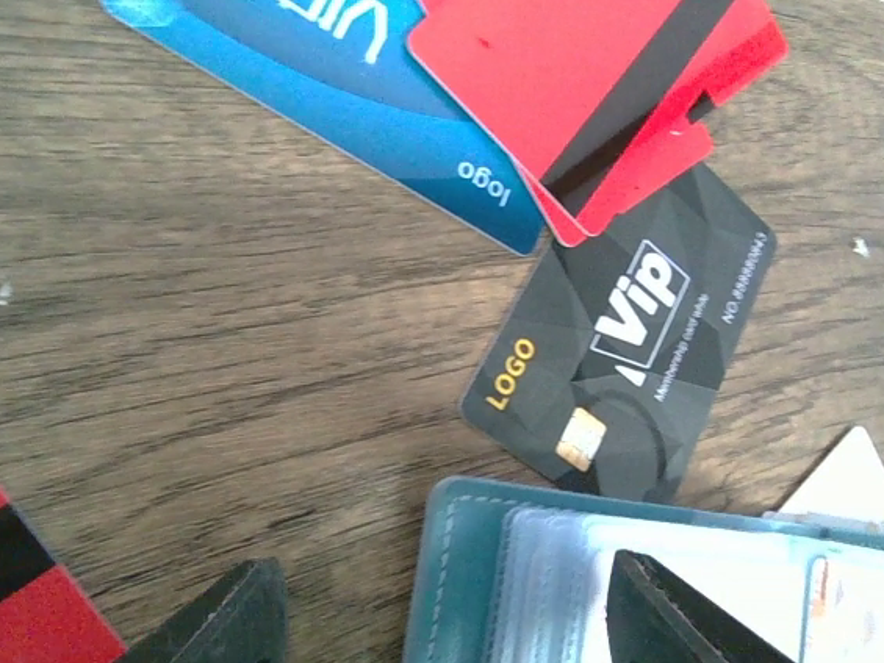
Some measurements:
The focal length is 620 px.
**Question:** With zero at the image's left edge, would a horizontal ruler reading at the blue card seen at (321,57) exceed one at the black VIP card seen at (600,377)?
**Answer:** no

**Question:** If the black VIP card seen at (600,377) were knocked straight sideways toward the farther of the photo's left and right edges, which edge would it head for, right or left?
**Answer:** left

